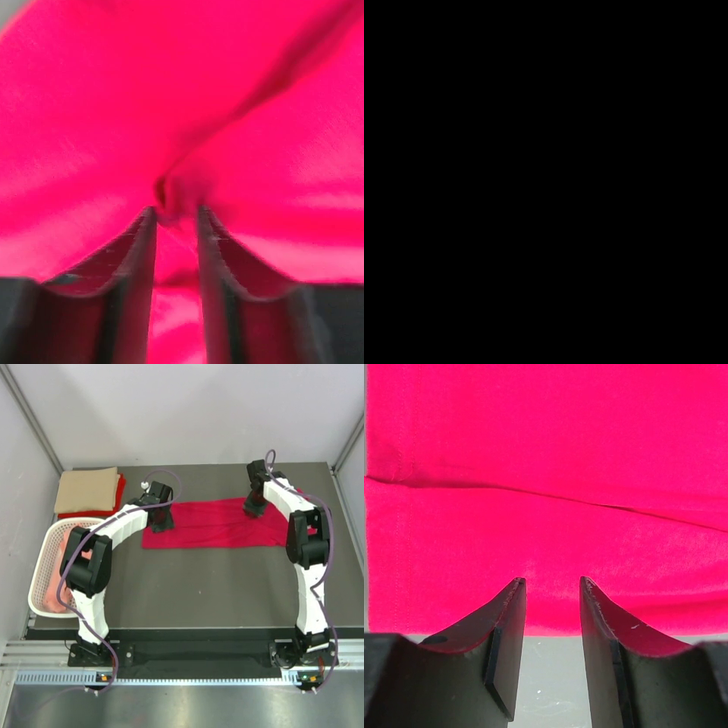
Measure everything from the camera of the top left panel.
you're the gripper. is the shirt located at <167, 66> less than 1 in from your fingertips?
no

